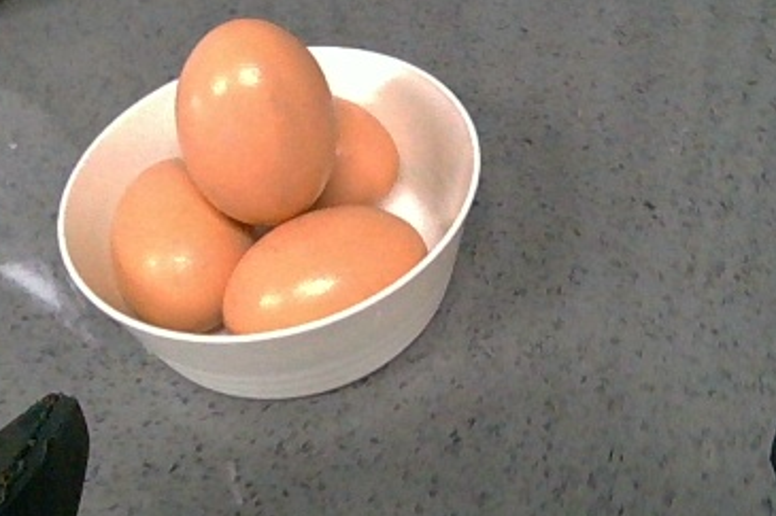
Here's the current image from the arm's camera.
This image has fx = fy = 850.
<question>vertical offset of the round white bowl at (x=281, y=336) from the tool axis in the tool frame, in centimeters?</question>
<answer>Go 4.9 centimetres down.</answer>
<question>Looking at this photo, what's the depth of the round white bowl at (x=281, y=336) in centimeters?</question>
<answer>Roughly 19.4 centimetres from the viewpoint.</answer>
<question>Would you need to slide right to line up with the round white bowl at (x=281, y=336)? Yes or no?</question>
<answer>No.</answer>
